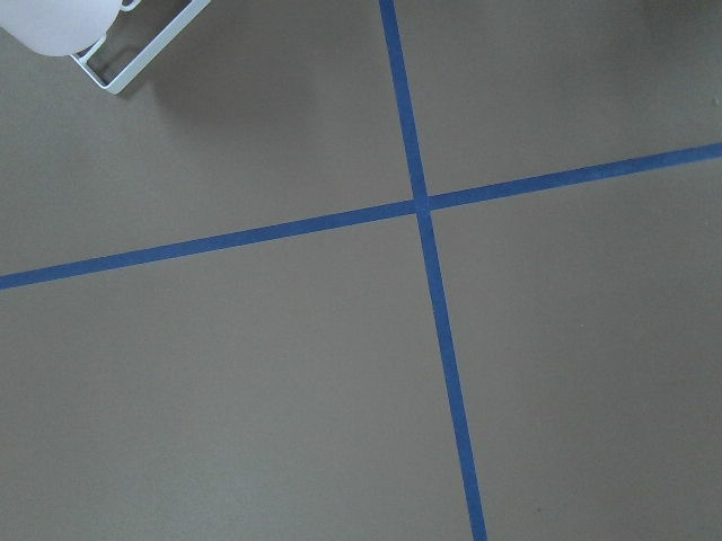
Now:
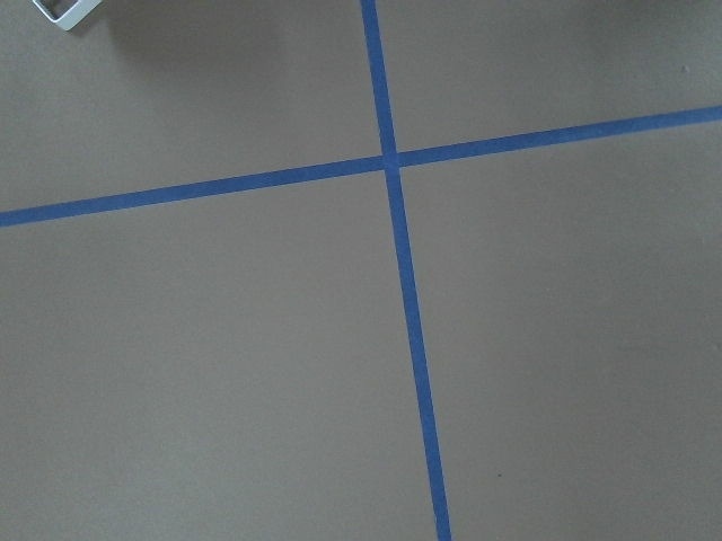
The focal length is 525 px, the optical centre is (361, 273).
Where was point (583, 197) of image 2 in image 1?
[615, 233]
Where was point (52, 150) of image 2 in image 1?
[105, 206]
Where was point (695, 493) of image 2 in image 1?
out of view
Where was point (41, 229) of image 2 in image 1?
[97, 279]
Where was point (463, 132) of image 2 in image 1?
[492, 174]
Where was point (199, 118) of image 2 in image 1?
[239, 171]
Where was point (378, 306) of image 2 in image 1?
[414, 344]
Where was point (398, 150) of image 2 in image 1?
[429, 194]
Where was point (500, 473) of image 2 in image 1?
[539, 506]
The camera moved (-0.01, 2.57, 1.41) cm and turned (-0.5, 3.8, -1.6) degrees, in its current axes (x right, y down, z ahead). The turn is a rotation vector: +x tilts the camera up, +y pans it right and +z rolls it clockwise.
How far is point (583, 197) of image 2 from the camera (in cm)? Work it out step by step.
Same point in image 1: (615, 233)
Lens distortion: small
Without the rotation = (615, 233) rotated by (0.5, -3.8, 1.6) degrees = (574, 236)
Shift in y = 236 - 197 = 39 px
Pixels from centre = 236 - 273 = -37 px
Depth = (focal length · move down - pixels from centre · move ahead) / shift = (525 · 2.57 - (-37) · 1.41) / 39 = (1349.25 - (-52.17)) / 39 = 1401.42 / 39 = 35.9 cm
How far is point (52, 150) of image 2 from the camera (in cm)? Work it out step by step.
Same point in image 1: (105, 206)
Lens distortion: small
Without the rotation = (105, 206) rotated by (0.5, -3.8, 1.6) degrees = (62, 191)
Shift in y = 191 - 150 = 41 px
Pixels from centre = 191 - 273 = -82 px
Depth = (focal length · move down - pixels from centre · move ahead) / shift = (525 · 2.57 - (-82) · 1.41) / 41 = (1349.25 - (-115.62)) / 41 = 1464.87 / 41 = 35.7 cm
